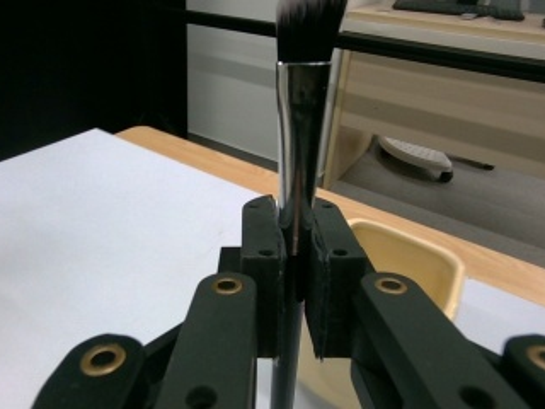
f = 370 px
[request] Which is the more distant of the cup located at (407, 263) and the brush located at (304, 109)? Reply in plain English.
[reply] My answer is the cup.
[request] What's the as-the-crow-flies distance from the cup located at (407, 263) to the brush located at (304, 109)? Use cm. Reply in plain English.
[reply] Estimated: 21.6 cm.
[request] Okay, point (230, 106) versus point (474, 24): which one's closer to the camera? Reply in plain English.
[reply] Point (474, 24) is nearer.
[request] What is the depth value of point (183, 239)? Use cm. Reply in plain English.
[reply] About 40.3 cm.
